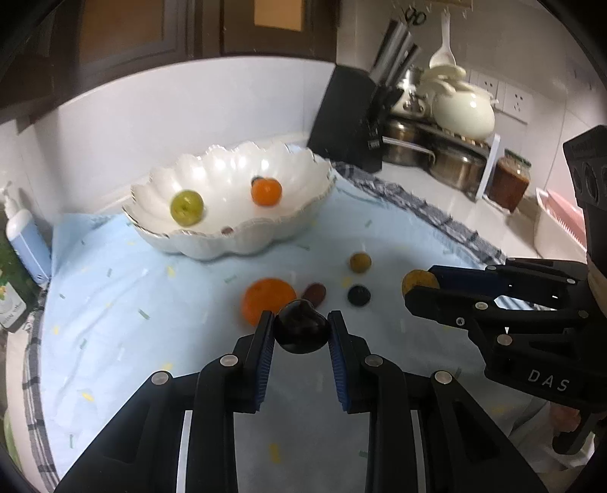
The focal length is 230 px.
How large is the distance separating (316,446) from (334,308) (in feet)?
0.405

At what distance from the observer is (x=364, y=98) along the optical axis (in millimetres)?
333

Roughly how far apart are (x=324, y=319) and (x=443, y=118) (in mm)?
514

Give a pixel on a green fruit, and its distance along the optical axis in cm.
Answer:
(186,208), 27.0 cm

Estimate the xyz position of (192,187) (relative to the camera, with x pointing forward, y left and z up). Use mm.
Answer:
(353, 183, 118)

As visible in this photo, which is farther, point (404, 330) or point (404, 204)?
point (404, 204)

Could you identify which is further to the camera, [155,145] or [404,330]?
[155,145]

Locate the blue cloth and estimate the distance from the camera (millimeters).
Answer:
(125, 303), 199 millimeters

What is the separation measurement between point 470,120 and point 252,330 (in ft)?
1.760

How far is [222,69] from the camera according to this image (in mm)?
301

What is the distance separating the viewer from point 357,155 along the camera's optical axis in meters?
0.420

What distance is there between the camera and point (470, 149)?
14.88 inches

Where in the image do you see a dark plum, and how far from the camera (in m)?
(301, 326), 0.108 m

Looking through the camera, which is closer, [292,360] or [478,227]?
[292,360]

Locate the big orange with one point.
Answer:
(266, 303)

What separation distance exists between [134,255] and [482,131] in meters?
0.669

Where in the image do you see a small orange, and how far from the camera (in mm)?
(266, 192), 313 mm

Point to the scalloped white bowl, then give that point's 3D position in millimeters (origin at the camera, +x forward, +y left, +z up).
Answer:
(243, 243), at (213, 53, 13)

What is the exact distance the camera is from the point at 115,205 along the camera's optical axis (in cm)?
29.9

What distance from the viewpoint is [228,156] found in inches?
14.96

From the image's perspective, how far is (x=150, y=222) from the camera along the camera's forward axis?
0.839 ft

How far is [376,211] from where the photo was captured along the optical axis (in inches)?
12.86

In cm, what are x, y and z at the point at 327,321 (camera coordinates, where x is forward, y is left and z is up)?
(11.7, -1.4, -3.3)
